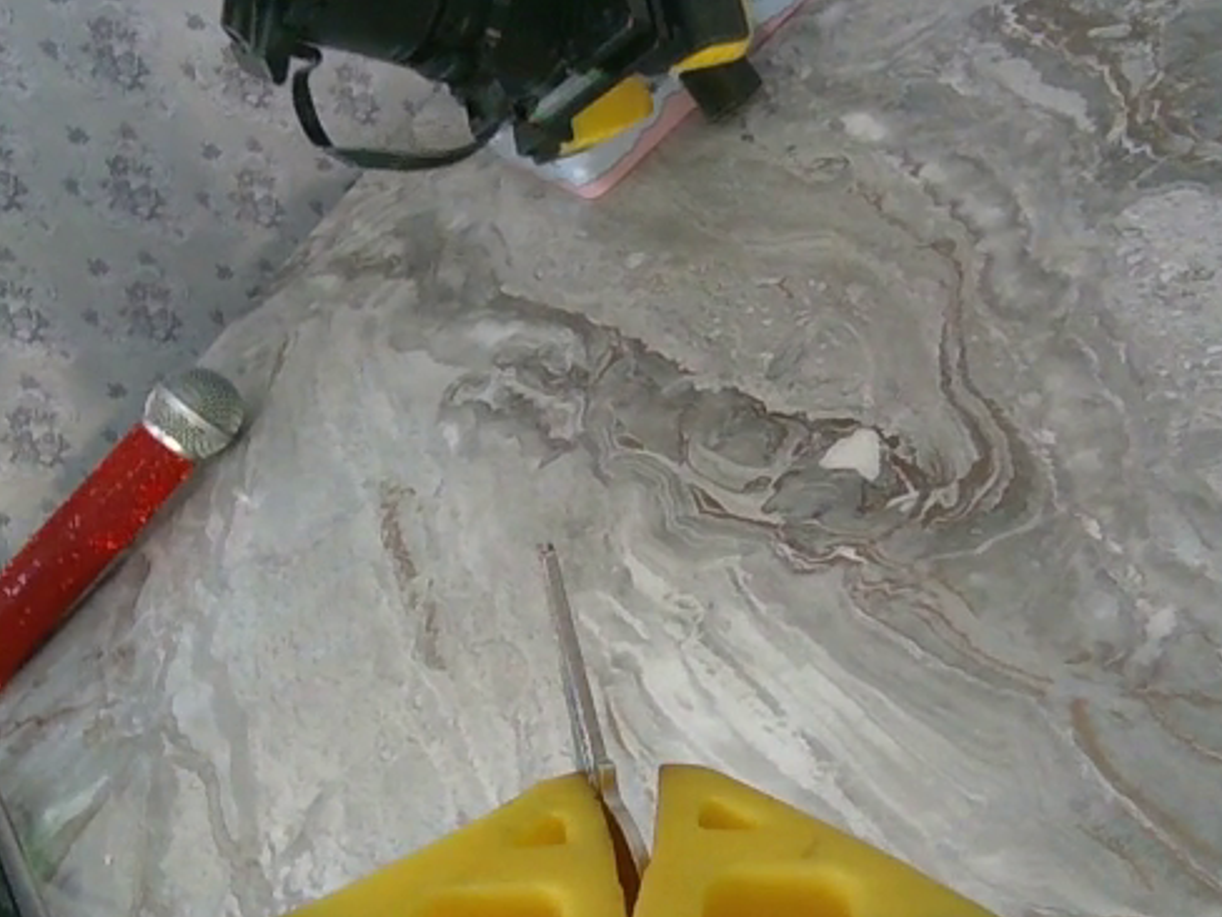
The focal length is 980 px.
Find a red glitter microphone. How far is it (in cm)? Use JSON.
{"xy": [66, 537], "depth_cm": 52.2}
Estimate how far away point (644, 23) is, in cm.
34.5
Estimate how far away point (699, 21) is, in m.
0.361
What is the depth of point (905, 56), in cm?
43.3
